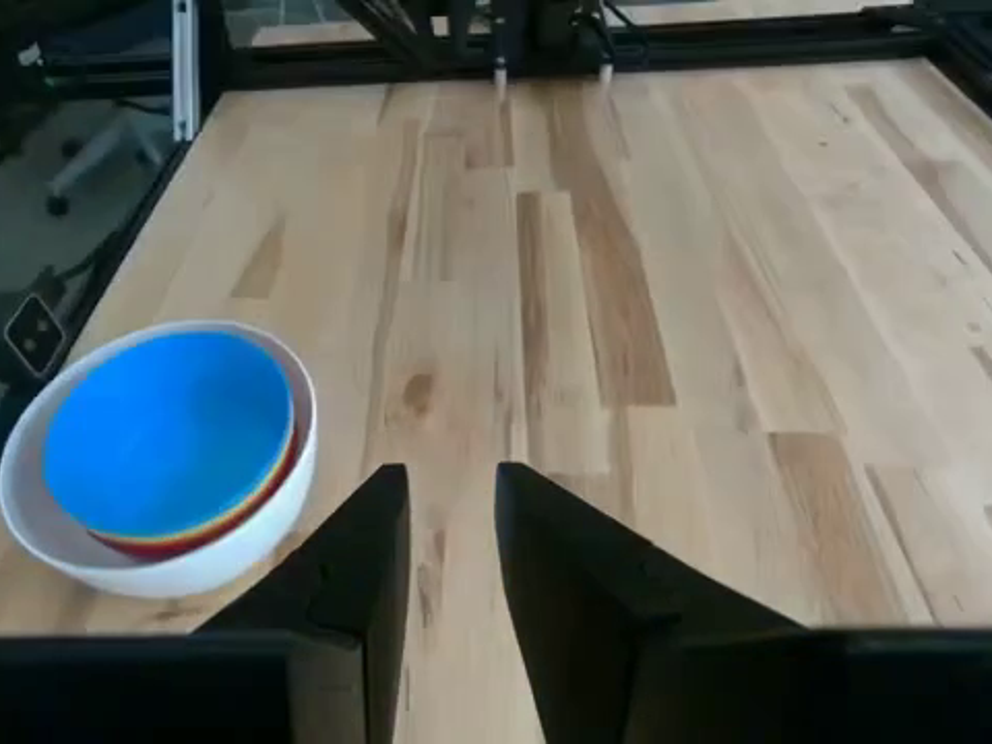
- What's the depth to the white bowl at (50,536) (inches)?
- 12 in
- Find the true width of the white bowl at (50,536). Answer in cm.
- 16 cm
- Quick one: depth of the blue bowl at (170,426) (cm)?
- 38 cm
